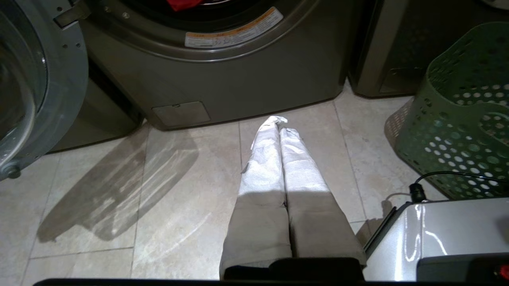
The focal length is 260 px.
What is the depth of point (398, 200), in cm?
70.2
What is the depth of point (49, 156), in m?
0.929
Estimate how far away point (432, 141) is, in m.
0.586
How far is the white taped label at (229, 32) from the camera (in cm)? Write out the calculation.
Real size ≈ 23.5 cm
Endpoints: (186, 46), (282, 17)
Apparent size = √((282 − 186)² + (46 − 17)²) = 100 px
Distance from the camera = focal length × real size ÷ apparent size = 260 × 23.5 ÷ 100 = 61.1 cm
